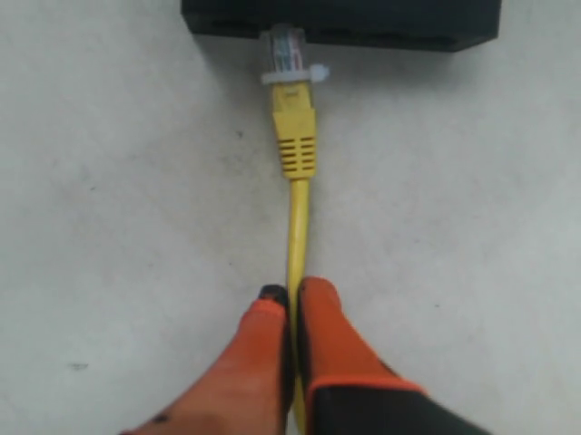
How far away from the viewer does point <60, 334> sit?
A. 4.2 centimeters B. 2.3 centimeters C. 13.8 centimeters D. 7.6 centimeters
C
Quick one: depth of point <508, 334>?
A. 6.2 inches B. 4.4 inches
A
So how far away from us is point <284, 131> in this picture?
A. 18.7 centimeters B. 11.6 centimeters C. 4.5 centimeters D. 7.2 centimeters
B
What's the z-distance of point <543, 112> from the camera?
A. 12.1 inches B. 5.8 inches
B
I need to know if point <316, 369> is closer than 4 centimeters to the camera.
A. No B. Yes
A
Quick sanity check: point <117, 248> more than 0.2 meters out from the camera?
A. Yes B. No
B
